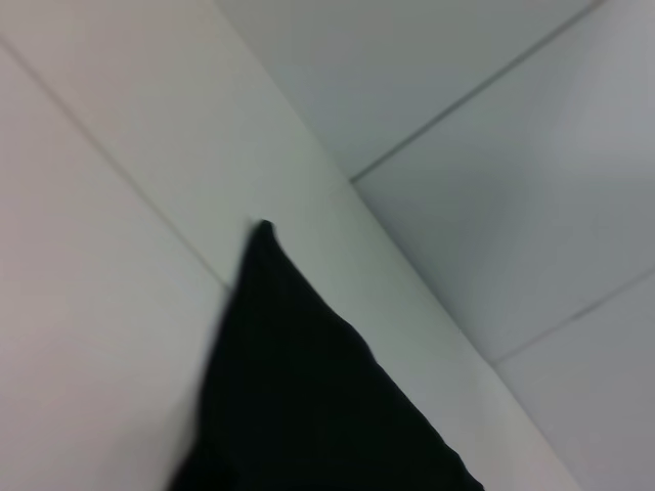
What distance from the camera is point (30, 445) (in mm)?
170

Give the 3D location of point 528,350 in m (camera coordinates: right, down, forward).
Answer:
(0.327, 0.159, 0.986)

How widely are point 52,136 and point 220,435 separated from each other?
0.485 feet

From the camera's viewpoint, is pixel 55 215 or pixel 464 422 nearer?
pixel 55 215

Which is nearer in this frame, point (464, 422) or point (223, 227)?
point (223, 227)

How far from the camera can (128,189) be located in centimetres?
30.5

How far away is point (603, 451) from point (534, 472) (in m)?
0.317

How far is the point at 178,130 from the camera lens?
41.7 cm

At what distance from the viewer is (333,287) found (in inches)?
20.16

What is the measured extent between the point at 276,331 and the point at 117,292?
0.120 meters

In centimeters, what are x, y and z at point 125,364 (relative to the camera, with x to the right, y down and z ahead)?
(-7.0, 4.1, 22.4)

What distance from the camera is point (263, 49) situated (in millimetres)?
838

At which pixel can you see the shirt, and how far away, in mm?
(308, 389), 341 mm

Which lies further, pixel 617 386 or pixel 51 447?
pixel 617 386

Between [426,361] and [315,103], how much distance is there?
0.401 metres

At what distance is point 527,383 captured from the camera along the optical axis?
3.297 feet

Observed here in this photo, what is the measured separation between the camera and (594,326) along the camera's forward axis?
964 mm

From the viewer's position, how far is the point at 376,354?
507 mm
